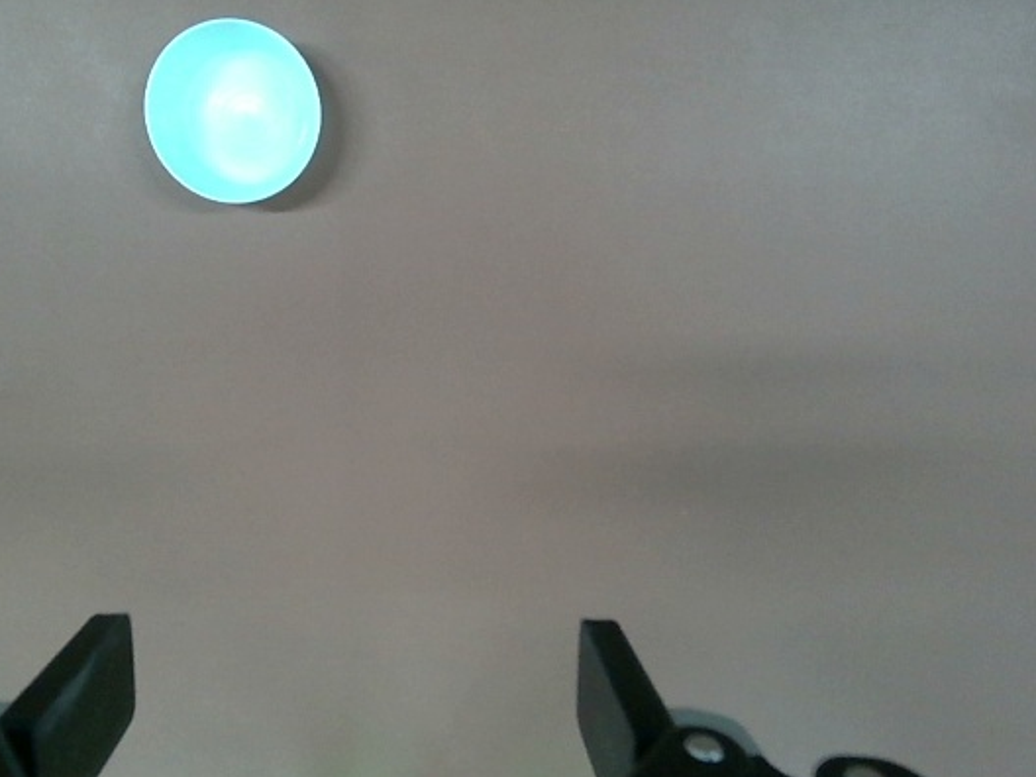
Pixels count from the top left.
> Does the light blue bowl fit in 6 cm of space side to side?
no
